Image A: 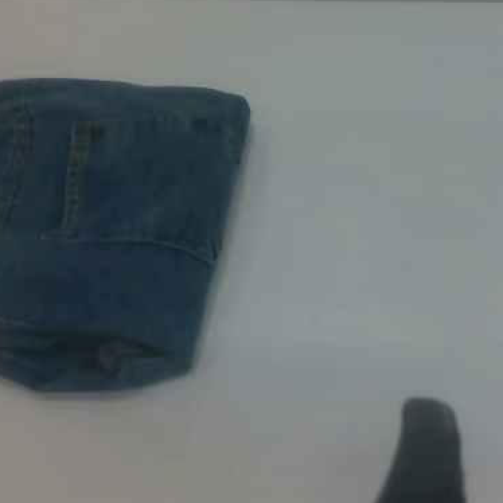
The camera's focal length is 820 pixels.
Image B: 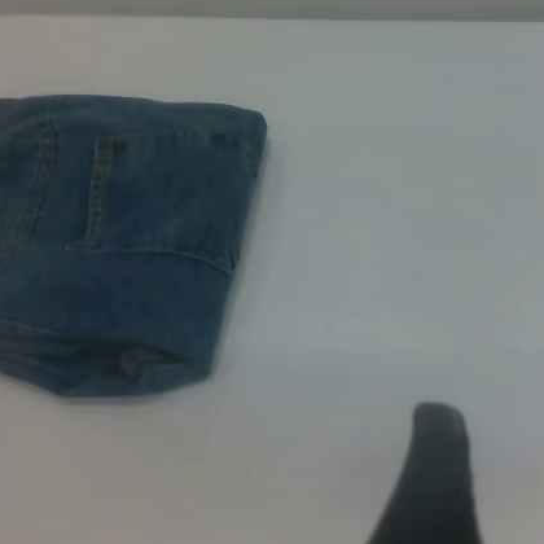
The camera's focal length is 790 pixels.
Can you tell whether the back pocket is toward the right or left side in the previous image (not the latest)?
left
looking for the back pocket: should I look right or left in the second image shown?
left
